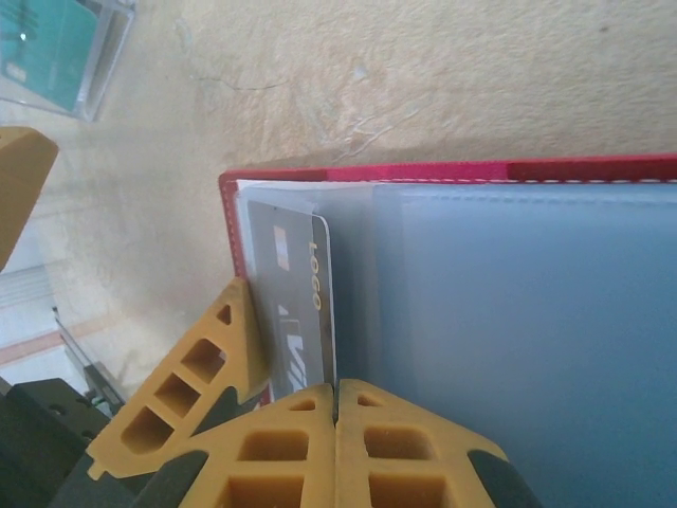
Along the viewing direction, how far away is the grey credit card at [291, 307]? -> 10.7 centimeters
What's the range from the camera to the card holder at [508, 318]? -> 7.0 centimeters
How far back from the lens is point [540, 310]? -> 6.6 centimeters
Estimate the distance between the camera and point [635, 84]. -> 5.6 centimeters
What's the depth of point [490, 464] in this frame? -> 6.0 centimeters
